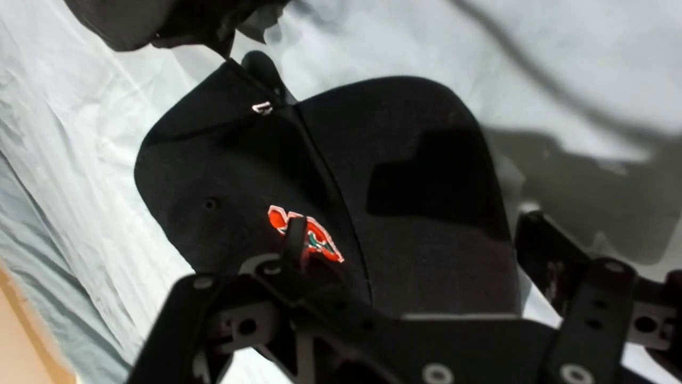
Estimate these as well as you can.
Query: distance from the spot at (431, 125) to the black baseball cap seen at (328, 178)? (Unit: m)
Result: ~0.059 m
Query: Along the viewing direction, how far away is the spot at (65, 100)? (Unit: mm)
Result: ~547 mm
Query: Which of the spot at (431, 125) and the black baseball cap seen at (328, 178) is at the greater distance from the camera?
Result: the black baseball cap seen at (328, 178)
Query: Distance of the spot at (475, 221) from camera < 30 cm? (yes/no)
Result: yes
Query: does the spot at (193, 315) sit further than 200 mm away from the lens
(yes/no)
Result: no
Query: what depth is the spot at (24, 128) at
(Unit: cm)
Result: ~87.1 cm
